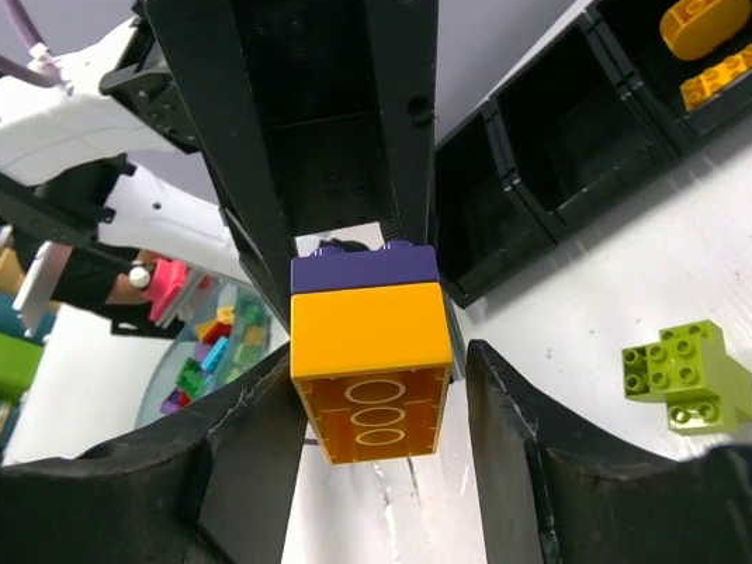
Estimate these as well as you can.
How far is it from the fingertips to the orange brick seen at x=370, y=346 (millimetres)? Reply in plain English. The orange brick seen at x=370, y=346 is located 41 mm from the end effector's fingertips.
